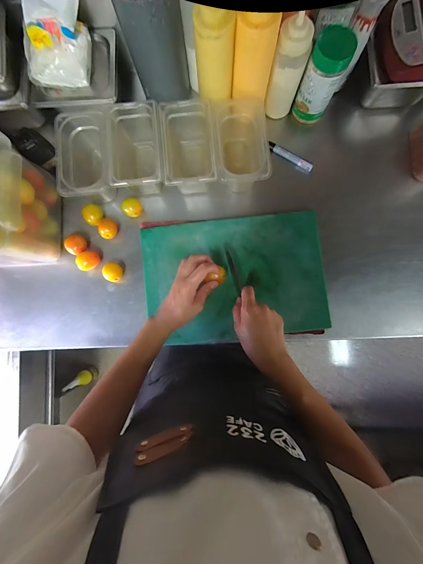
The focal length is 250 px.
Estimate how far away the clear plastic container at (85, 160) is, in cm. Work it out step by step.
Edge pixels: (93, 109), (105, 202)
Real size ≈ 20.2 cm
Apparent size = √((105 - 93)² + (202 - 109)²) = 94 px
Distance from the camera = focal length × real size / apparent size = 250 × 20.2 / 94 = 53.7 cm
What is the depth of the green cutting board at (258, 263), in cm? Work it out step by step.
Edge pixels: (144, 287), (323, 271)
Real size ≈ 39.0 cm
Apparent size = √((323 - 144)² + (287 - 271)²) = 180 px
Distance from the camera = focal length × real size / apparent size = 250 × 39.0 / 180 = 54.2 cm
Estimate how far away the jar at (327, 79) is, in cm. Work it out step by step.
Edge pixels: (345, 26), (299, 122)
Real size ≈ 21.8 cm
Apparent size = √((345 - 299)² + (122 - 26)²) = 106 px
Distance from the camera = focal length × real size / apparent size = 250 × 21.8 / 106 = 51.4 cm
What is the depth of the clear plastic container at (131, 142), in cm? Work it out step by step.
Edge pixels: (133, 102), (138, 195)
Real size ≈ 20.1 cm
Apparent size = √((138 - 133)² + (195 - 102)²) = 93 px
Distance from the camera = focal length × real size / apparent size = 250 × 20.1 / 93 = 54.0 cm
